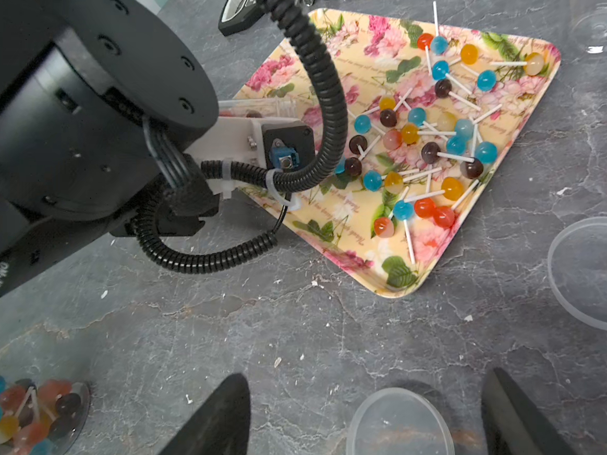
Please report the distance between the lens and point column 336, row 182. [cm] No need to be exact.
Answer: around 29 cm
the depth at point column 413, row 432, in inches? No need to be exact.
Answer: around 7 in
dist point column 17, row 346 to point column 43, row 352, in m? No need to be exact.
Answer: around 0.05 m
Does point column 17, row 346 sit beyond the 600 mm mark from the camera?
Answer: nope
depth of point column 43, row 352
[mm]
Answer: around 401 mm
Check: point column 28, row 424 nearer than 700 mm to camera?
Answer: yep
